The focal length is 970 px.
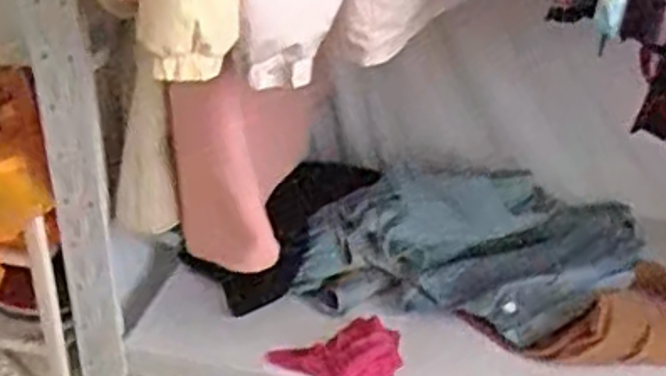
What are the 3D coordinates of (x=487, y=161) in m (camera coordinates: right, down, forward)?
(0.273, -0.046, 1.727)

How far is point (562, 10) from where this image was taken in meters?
1.149

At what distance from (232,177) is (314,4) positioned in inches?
14.48

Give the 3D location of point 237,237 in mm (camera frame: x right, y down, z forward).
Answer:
(-138, 72, 1399)

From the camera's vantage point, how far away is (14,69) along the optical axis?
1.289 m

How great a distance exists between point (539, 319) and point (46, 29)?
2.652 ft

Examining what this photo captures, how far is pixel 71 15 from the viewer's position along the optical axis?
1.241 meters

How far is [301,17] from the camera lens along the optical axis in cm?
110.5

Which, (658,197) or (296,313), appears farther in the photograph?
(658,197)

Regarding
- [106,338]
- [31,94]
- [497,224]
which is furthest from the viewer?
[497,224]

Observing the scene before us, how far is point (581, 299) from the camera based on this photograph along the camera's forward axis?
1430 mm

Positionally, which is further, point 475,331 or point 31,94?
point 475,331

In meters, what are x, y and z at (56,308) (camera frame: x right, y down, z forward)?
(-0.404, 0.175, 1.404)

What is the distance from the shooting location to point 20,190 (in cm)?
129.2

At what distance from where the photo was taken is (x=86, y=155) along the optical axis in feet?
4.352

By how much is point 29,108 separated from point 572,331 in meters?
0.828

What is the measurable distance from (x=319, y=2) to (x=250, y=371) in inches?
23.19

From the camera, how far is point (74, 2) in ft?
4.014

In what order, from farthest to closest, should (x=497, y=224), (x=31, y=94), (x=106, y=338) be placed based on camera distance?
1. (x=497, y=224)
2. (x=106, y=338)
3. (x=31, y=94)

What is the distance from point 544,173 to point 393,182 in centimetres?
29.3

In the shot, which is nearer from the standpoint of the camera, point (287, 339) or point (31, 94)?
point (31, 94)

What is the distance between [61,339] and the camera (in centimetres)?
142.6

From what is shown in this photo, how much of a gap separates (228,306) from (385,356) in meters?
0.262
